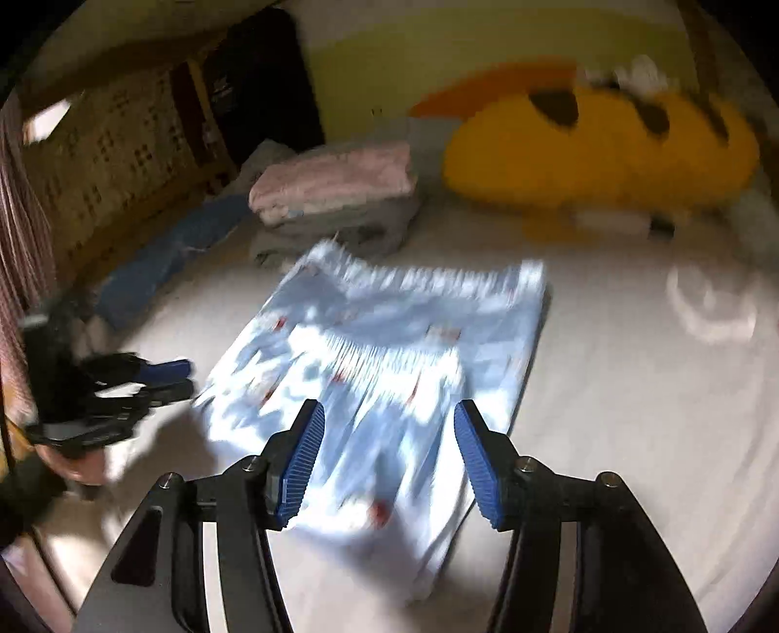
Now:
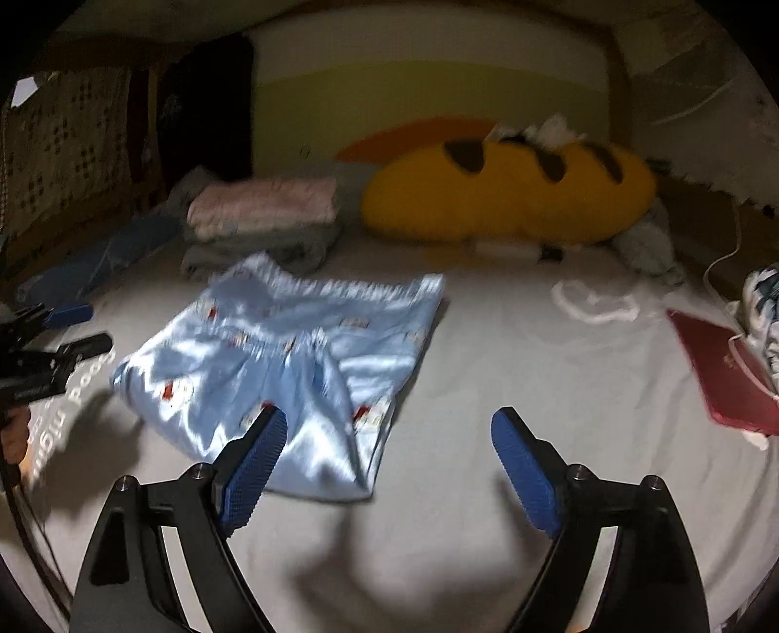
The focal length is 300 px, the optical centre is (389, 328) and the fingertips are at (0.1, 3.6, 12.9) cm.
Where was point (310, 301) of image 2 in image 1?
[389, 299]
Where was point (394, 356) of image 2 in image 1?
[496, 390]
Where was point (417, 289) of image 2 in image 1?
[516, 284]
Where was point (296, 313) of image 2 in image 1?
[375, 318]
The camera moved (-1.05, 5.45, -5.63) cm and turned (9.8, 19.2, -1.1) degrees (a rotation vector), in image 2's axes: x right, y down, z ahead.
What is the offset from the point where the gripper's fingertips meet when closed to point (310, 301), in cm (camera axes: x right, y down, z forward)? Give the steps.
Same point in image 1: (389, 299)
Lens distortion: small
Corrected for the turn = (389, 299) rotated by (-9.8, -19.2, 1.1) degrees = (284, 350)
Shift in y = 350 - 301 = 49 px
Pixels from centre = 350 - 328 = 22 px
Depth = (focal length × move down - pixels from centre × move ahead) / shift = (300 × 5.45 - 22 × (-5.63)) / 49 = (1635 - (-123.86)) / 49 = 1758.86 / 49 = 35.9 cm
Right of the camera ≈ -9.8 cm
Down from the camera ≈ -3.3 cm
From the fingertips = (right, down, depth) - fingertips = (-9.8, -3.3, 35.9) - (0.1, 3.6, 12.9) = (-9.9, -6.9, 23.0) cm
Is that point where the fingertips would close? no
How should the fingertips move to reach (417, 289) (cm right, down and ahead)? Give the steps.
Same point in image 1: (516, 284)
Lens distortion: small
Corrected for the turn = (516, 284) rotated by (-9.8, -19.2, 1.1) degrees = (408, 339)
Shift in y = 339 - 289 = 50 px
Pixels from centre = 339 - 328 = 11 px
Depth = (focal length × move down - pixels from centre × move ahead) / shift = (300 × 5.45 - 11 × (-5.63)) / 50 = (1635 - (-61.93)) / 50 = 1696.93 / 50 = 33.9 cm
Right of the camera = (x - centre x) × depth / focal length = (417 - 389) × 33.9 / 300 = 3.2 cm
Down from the camera = (y - centre y) × depth / focal length = (289 - 328) × 33.9 / 300 = -4.4 cm
From the fingertips = (right, down, depth) - fingertips = (3.2, -4.4, 33.9) - (0.1, 3.6, 12.9) = (3.1, -8.0, 21.0) cm
Is that point where the fingertips would close? no
